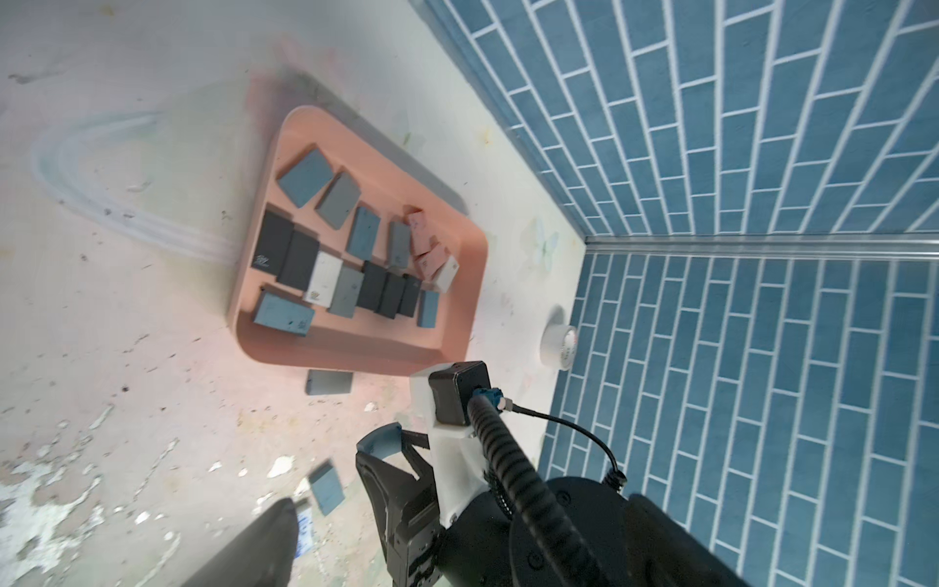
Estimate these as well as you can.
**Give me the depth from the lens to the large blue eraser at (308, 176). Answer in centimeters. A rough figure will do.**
28

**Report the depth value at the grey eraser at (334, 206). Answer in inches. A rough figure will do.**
12

